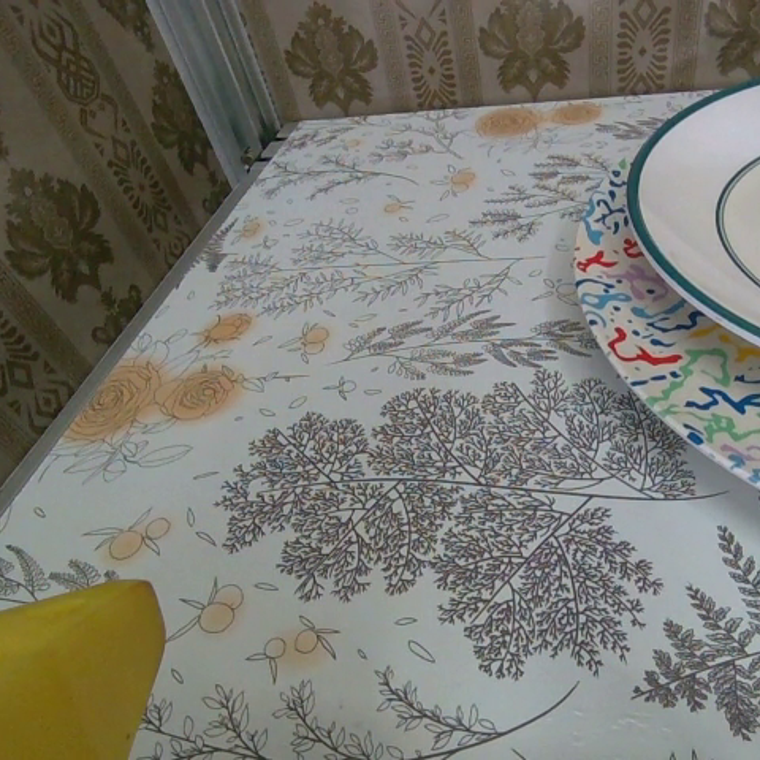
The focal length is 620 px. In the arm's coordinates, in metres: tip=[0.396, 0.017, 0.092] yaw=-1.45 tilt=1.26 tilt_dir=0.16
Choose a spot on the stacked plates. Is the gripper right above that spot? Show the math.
Stacked plates: at (703, 208)
Going straight down, the gripper lands at: (513, 751)
Offset right in the image ~ 0.091 m
Offset up in the image ~ 0.173 m
Image right, in the arm's axes = (cos(yaw), sin(yaw)) = (cos(-1.45), sin(-1.45)) = (0.121, -0.993)
Image up, in the arm's axes = (-sin(yaw), cos(yaw)) = (0.993, 0.121)
Move = offset right * image right + offset up * image up = 0.091 * (0.121, -0.993) + 0.173 * (0.993, 0.121) = (0.183, -0.069) m
Goal = tip + move = (0.396, 0.017) + (0.183, -0.069) = (0.579, -0.052) m
Length of the move = sqrt(0.183**2 + (-0.069)**2) = 0.196 m
Lined up (within 0.02 m)? 0.196 >= 0.02, so no
